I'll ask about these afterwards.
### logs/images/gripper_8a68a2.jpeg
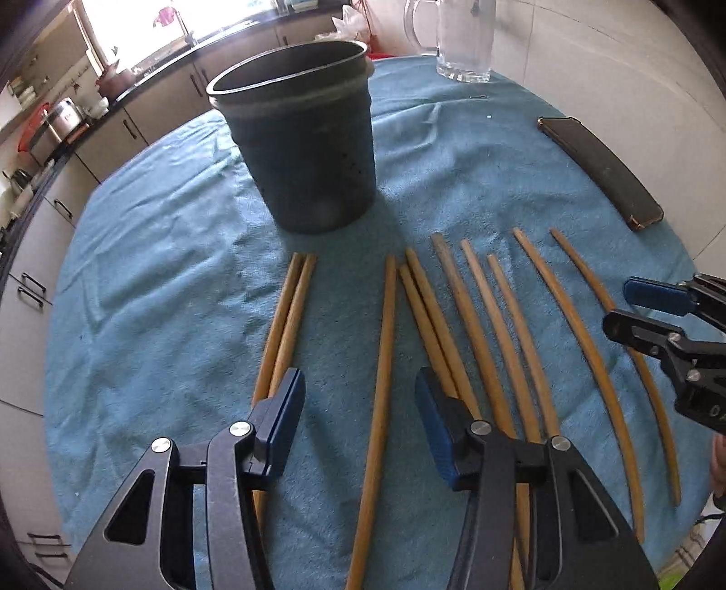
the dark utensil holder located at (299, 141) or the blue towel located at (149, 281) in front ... dark utensil holder
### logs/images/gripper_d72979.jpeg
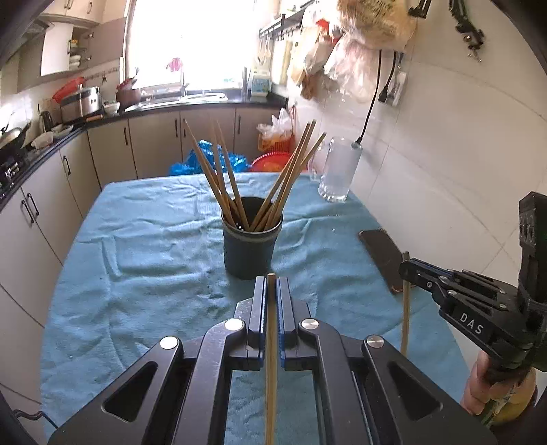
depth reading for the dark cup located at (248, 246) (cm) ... 27
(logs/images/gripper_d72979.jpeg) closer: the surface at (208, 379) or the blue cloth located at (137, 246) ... surface at (208, 379)
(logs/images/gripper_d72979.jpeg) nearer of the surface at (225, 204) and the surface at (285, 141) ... surface at (225, 204)
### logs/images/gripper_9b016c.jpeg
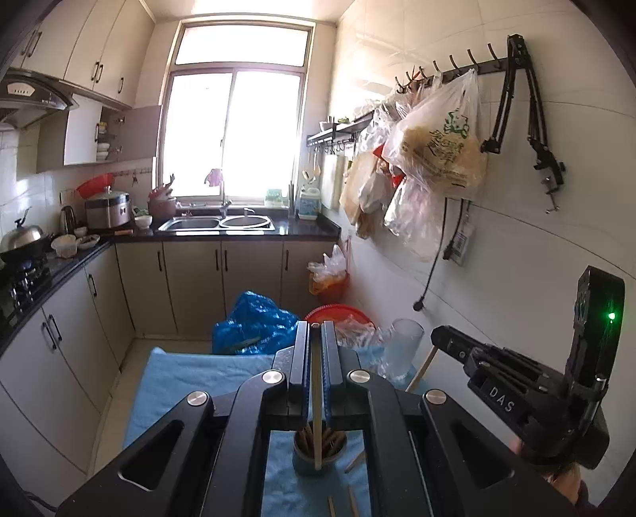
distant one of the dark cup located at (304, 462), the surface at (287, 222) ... surface at (287, 222)
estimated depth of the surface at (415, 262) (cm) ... 82
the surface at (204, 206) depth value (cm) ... 173
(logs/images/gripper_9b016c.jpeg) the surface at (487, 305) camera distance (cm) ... 51
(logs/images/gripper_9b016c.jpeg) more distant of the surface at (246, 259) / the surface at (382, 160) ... surface at (246, 259)
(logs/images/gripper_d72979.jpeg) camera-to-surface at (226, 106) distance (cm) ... 118
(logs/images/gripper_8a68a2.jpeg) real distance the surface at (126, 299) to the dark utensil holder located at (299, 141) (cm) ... 19
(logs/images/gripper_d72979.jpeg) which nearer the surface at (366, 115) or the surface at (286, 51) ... surface at (366, 115)
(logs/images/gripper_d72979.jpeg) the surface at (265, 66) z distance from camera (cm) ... 135
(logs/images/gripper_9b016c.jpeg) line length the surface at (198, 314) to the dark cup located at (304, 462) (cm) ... 140
